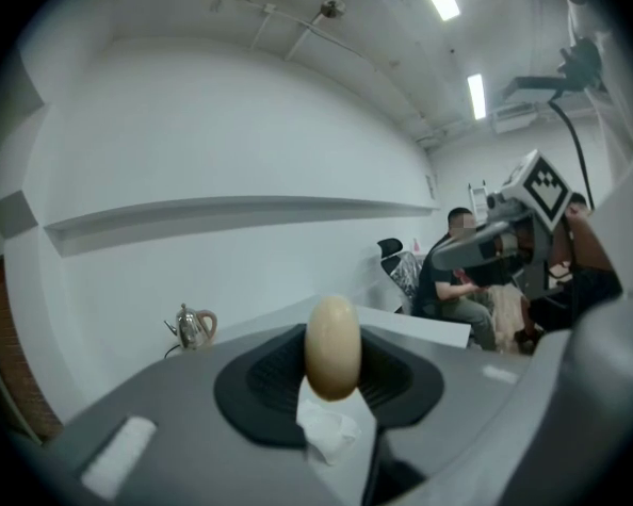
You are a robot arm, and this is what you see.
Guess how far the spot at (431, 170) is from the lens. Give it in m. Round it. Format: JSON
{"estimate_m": 3.16}
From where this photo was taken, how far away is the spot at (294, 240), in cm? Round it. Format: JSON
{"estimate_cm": 110}
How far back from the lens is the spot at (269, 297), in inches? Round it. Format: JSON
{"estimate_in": 39}
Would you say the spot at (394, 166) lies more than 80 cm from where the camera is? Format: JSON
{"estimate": true}
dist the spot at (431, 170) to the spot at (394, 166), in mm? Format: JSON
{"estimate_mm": 2377}
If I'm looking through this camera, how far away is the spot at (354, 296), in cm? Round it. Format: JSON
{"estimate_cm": 145}
